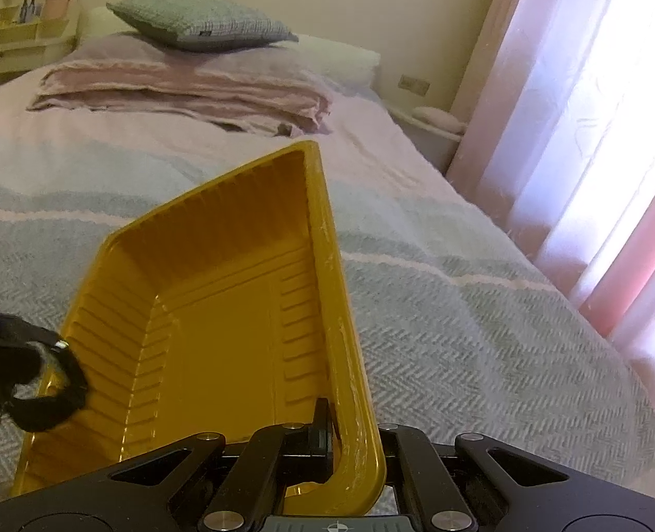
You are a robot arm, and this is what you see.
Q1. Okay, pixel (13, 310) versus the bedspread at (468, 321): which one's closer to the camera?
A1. pixel (13, 310)

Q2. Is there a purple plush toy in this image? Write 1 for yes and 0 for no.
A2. 0

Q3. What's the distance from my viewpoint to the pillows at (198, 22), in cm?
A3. 73.5 centimetres

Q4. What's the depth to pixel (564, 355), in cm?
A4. 41.5 centimetres

